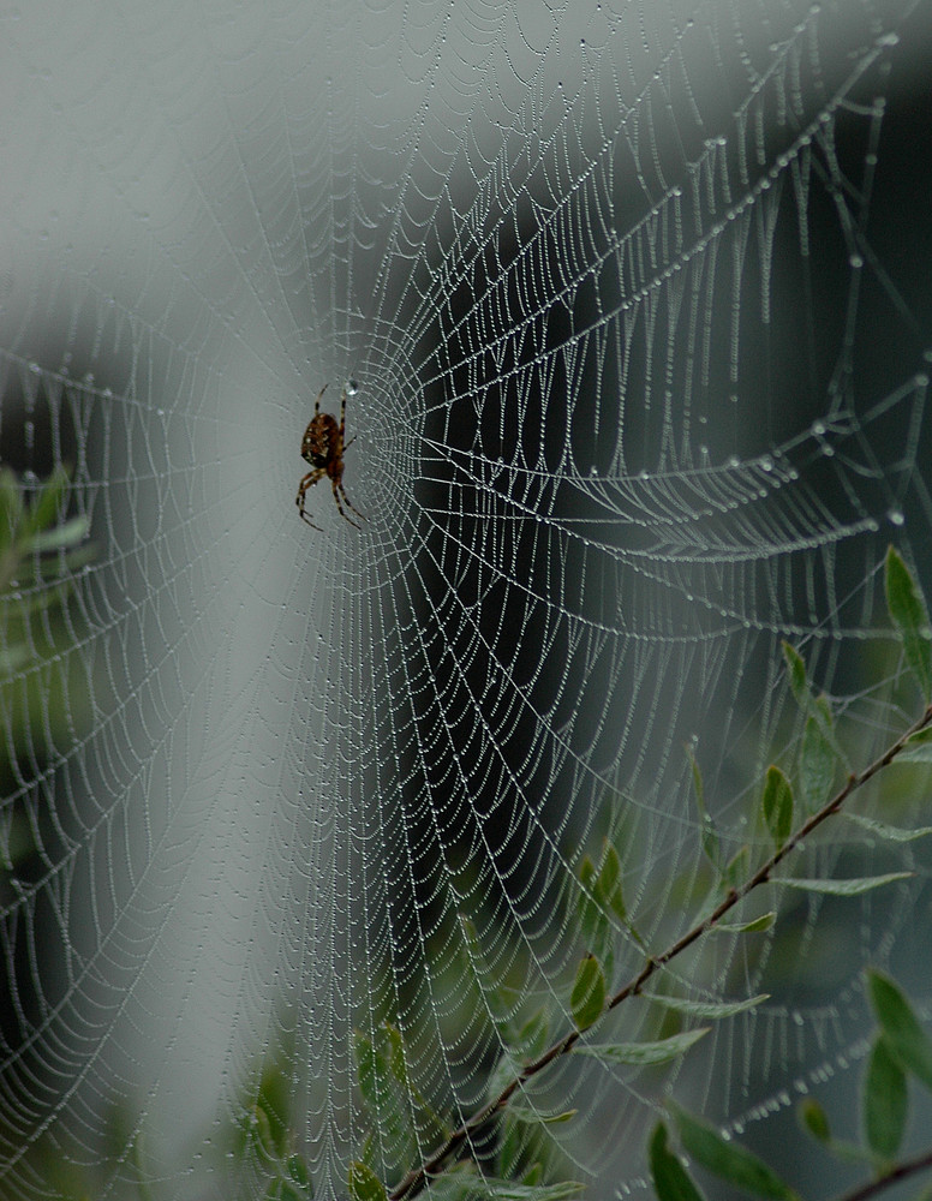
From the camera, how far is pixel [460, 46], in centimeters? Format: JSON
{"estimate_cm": 57.4}

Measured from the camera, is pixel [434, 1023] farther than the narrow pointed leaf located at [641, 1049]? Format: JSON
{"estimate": true}

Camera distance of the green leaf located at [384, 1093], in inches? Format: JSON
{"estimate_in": 15.1}

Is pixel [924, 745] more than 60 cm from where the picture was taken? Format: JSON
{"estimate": false}

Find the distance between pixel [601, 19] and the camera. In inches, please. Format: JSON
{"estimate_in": 20.1}

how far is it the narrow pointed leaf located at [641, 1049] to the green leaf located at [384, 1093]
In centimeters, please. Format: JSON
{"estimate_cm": 7.2}

